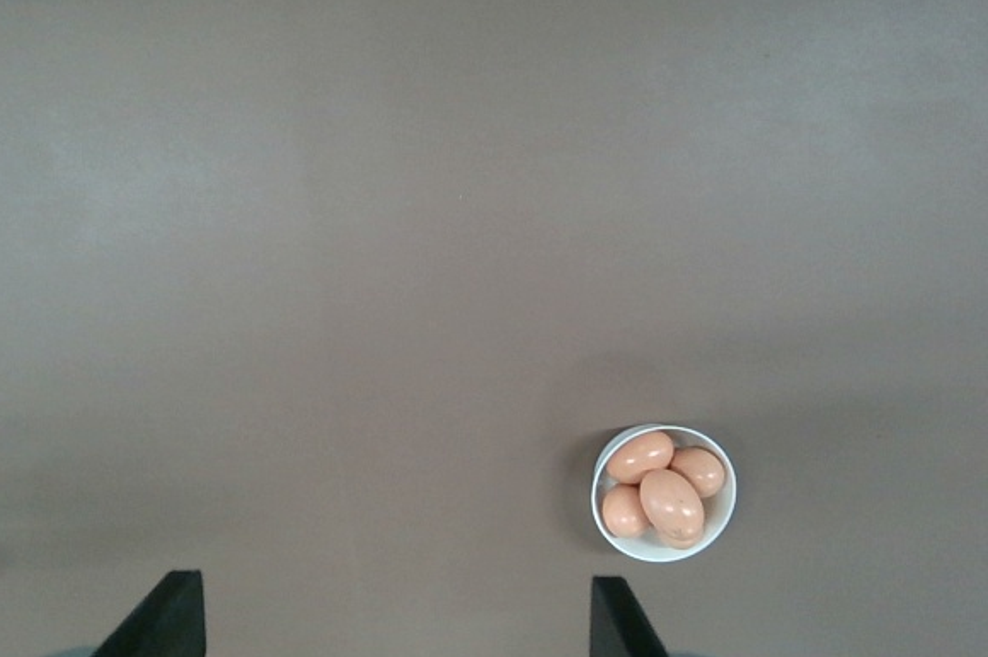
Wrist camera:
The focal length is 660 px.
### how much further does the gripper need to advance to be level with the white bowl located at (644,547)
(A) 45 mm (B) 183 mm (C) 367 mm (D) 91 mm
C

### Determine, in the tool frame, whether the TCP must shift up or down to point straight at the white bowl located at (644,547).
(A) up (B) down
B

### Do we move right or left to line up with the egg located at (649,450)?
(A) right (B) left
A

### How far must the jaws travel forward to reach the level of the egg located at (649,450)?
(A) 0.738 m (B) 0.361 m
B

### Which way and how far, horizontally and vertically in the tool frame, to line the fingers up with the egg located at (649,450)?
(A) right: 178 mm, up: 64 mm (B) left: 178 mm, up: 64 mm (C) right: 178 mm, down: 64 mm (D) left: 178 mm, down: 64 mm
C

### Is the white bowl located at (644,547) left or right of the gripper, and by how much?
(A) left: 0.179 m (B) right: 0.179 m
B

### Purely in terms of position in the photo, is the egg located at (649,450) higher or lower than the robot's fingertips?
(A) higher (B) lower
A

